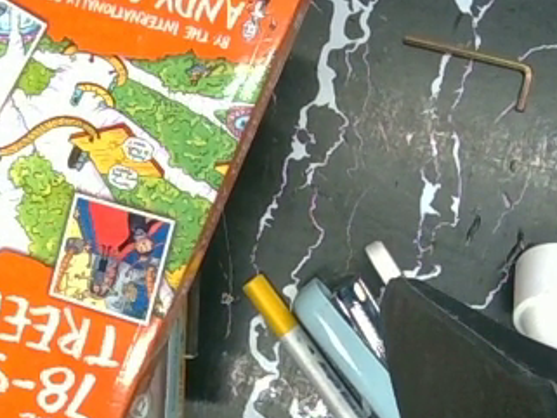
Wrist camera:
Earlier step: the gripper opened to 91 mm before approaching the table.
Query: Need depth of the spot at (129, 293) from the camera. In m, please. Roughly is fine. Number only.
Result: 0.26
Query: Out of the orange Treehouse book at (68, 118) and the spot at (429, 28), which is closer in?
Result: orange Treehouse book at (68, 118)
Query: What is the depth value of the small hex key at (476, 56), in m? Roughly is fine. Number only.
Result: 0.36
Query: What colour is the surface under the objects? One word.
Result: Black
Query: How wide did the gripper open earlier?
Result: 91 mm
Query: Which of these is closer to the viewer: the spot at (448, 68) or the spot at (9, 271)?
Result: spot at (9, 271)
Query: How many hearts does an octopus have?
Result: An octopus has three hearts.
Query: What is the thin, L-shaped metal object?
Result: A hex key
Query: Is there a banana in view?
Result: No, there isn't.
